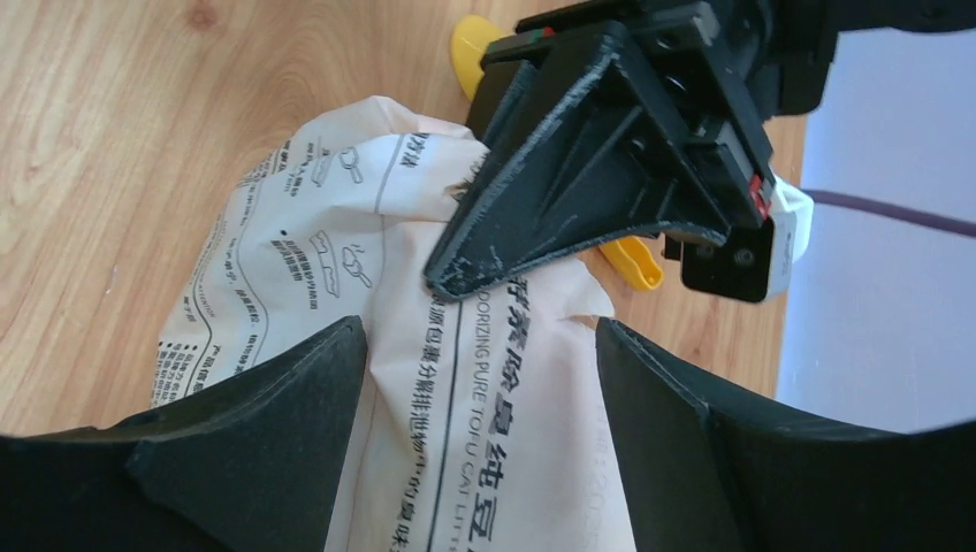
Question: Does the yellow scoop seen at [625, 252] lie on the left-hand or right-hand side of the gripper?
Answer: Right, that's it.

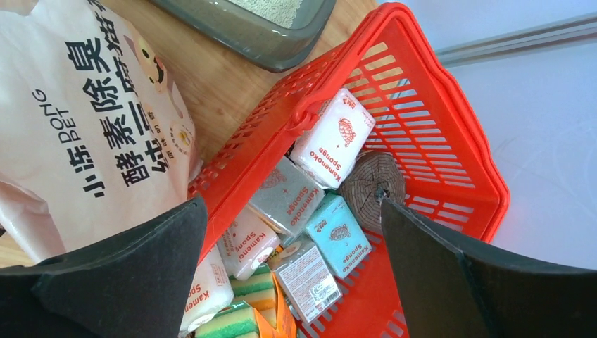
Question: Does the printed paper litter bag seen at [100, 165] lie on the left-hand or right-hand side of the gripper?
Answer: Left, that's it.

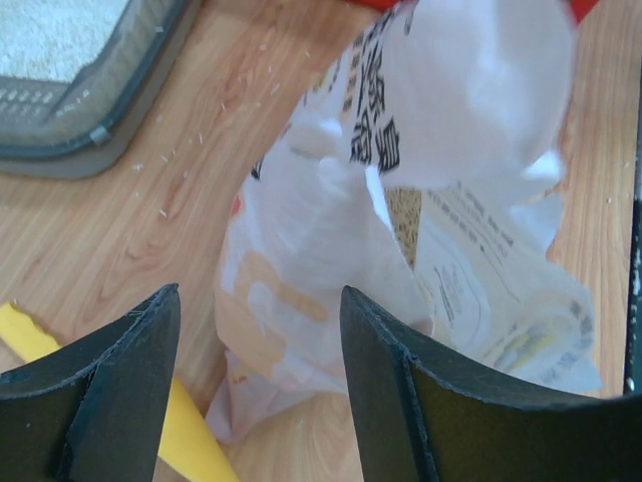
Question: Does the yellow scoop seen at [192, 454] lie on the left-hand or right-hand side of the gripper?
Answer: Left, that's it.

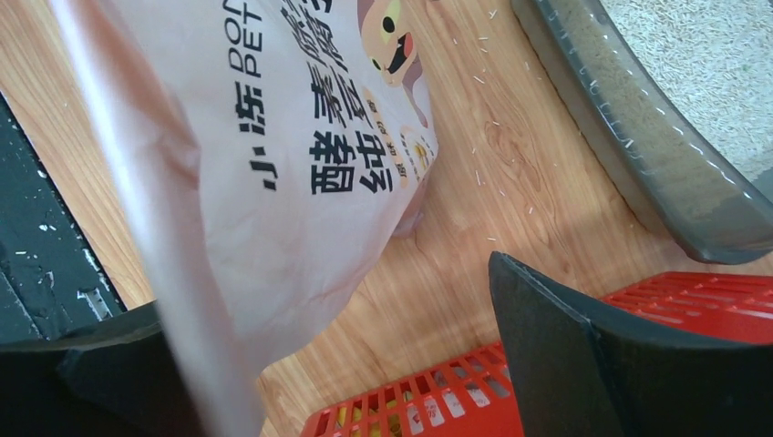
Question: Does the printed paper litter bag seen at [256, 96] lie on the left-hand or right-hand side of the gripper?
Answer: Left, that's it.

